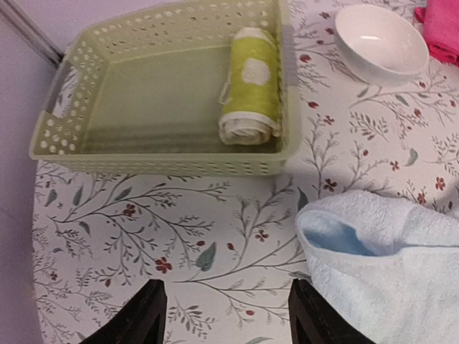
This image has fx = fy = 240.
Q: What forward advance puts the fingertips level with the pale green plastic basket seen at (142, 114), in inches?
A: Measured along the approach axis, the fingertips are short of the pale green plastic basket by 9.5 inches.
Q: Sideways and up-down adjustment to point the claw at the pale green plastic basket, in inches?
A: The horizontal and vertical correction to target the pale green plastic basket is 4.4 inches to the left and 0.8 inches up.
